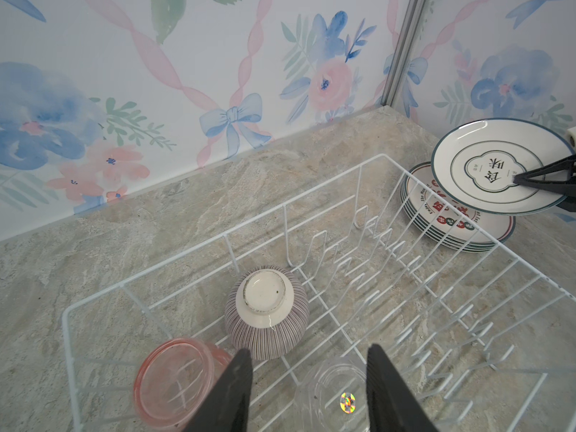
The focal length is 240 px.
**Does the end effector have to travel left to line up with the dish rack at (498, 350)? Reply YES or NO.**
NO

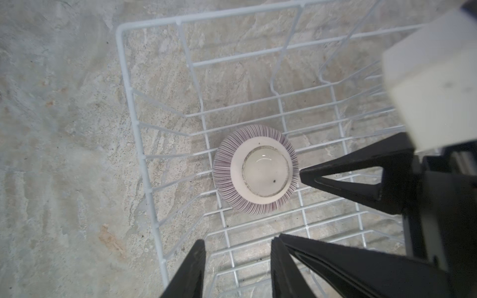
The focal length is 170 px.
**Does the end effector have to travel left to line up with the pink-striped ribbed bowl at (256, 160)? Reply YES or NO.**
NO

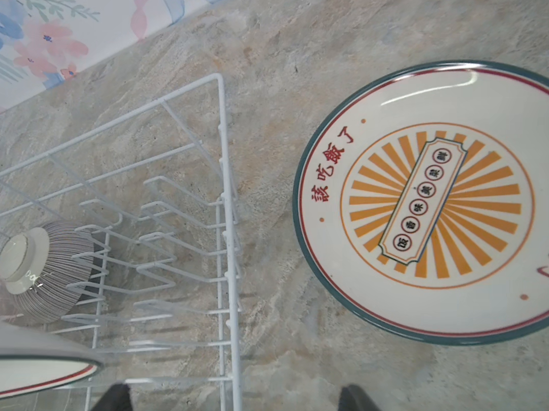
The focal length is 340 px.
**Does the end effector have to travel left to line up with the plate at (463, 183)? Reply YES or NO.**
NO

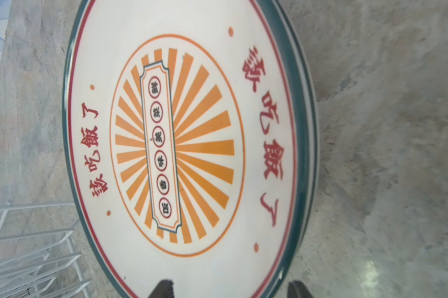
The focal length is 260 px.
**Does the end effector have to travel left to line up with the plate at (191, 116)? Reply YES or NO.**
YES

